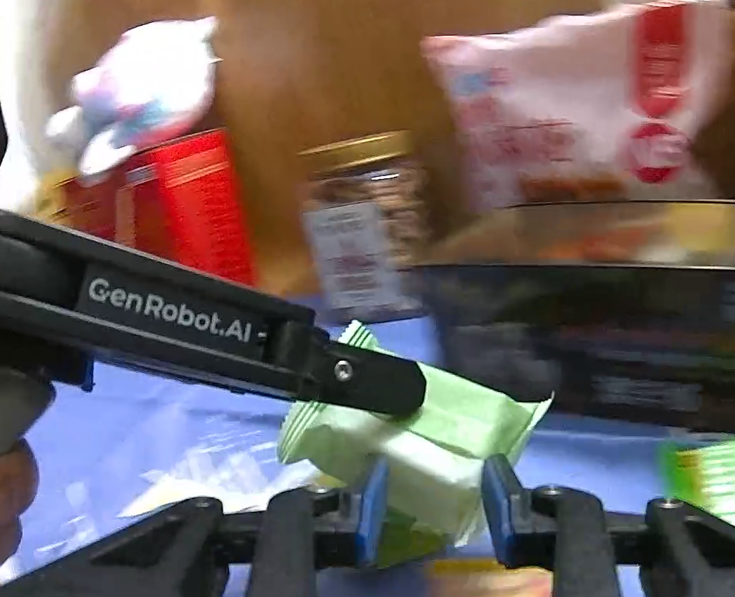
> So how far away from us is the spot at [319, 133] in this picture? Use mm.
529 mm.
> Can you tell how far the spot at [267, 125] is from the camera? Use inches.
21.8 in.
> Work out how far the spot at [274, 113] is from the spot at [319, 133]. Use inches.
2.4 in.
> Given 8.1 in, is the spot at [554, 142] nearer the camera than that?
No.
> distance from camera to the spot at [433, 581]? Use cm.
18.1 cm.
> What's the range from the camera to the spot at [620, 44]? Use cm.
31.9 cm.
